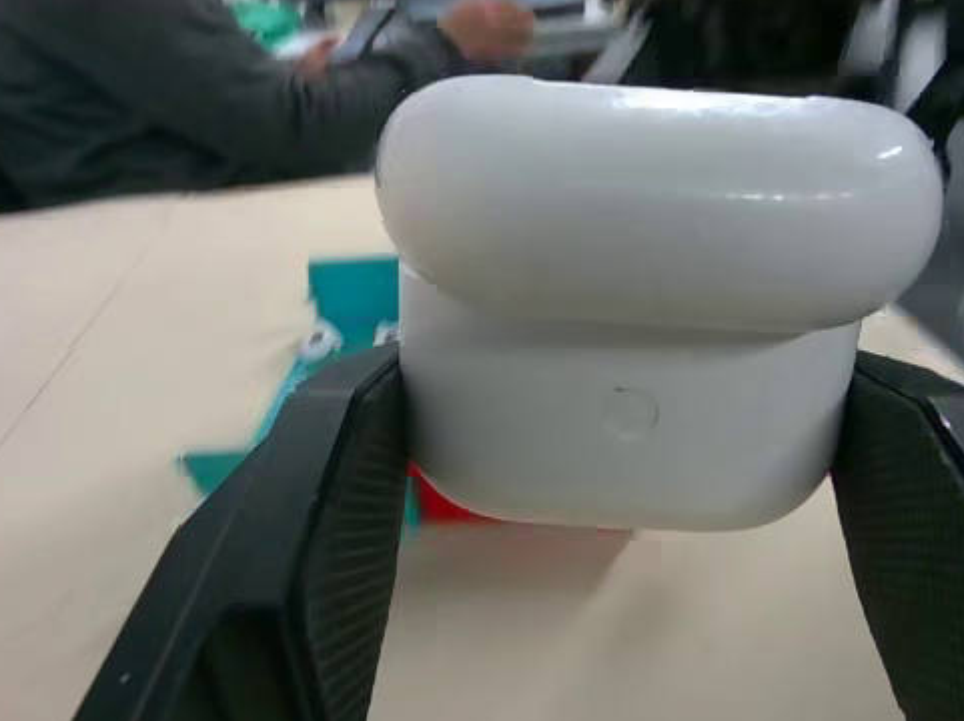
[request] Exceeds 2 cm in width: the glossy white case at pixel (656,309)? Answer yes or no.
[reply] yes
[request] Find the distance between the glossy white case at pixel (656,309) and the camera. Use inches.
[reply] 3.0 in
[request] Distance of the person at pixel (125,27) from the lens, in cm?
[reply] 83.0 cm
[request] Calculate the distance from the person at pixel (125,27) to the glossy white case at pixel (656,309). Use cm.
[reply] 94.0 cm
